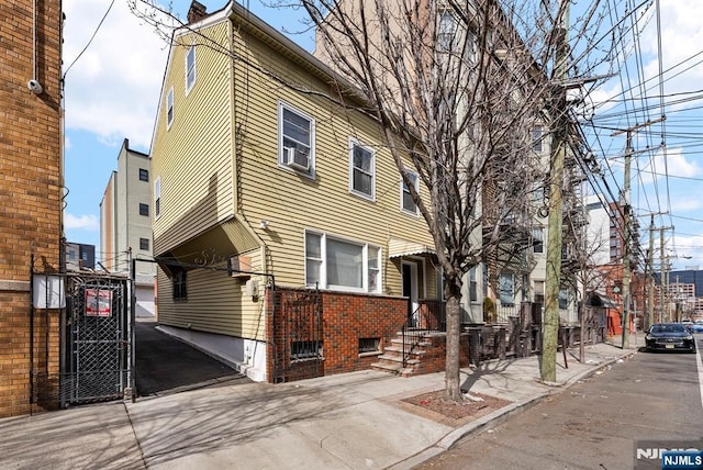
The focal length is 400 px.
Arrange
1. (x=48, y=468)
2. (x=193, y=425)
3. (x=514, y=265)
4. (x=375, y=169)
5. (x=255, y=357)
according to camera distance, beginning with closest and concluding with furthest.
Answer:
(x=48, y=468)
(x=193, y=425)
(x=255, y=357)
(x=375, y=169)
(x=514, y=265)

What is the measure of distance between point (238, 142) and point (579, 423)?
8457 mm

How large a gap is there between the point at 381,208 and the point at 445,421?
24.6 ft

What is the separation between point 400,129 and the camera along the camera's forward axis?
746 cm

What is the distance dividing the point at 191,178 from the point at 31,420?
7119mm

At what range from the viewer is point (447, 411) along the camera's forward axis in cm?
680

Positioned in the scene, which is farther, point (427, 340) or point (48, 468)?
point (427, 340)

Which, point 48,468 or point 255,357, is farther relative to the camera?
point 255,357

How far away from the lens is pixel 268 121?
31.7 ft

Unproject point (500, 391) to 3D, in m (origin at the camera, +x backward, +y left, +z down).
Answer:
(-8.71, -3.20, 3.37)

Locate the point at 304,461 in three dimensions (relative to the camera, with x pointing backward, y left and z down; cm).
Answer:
(-473, 55, 265)

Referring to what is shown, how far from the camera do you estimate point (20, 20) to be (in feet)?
20.4

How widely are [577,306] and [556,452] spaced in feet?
71.9

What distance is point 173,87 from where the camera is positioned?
45.1 feet

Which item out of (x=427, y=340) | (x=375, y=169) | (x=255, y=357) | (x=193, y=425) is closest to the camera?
(x=193, y=425)

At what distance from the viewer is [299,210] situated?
998 centimetres

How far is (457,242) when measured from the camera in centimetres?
741

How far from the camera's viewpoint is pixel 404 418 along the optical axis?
20.9 ft

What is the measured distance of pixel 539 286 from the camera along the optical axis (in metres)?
22.5

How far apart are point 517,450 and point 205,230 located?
8.09 metres

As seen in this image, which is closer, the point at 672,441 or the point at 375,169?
the point at 672,441

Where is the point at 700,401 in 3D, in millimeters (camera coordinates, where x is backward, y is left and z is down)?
(-8539, -7354, 3509)

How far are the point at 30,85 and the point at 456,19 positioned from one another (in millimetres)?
7065
